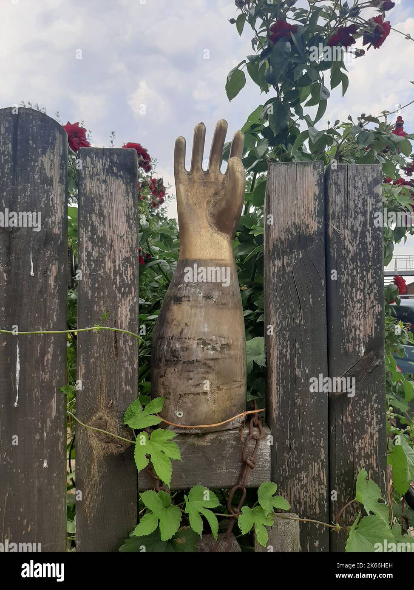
**To pick up the weathered fence plank located at x=106, y=349, how wide is it across? Give it in inches. Format: JSON**
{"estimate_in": 3.5}

**how far away is the weathered fence plank located at x=106, y=349 from the camera in this shot
Give it in inches. Format: JSON**
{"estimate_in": 26.3}

**What's the depth to the rusty chain located at x=243, y=475? Give it in inches. Format: JSON**
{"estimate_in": 25.7}

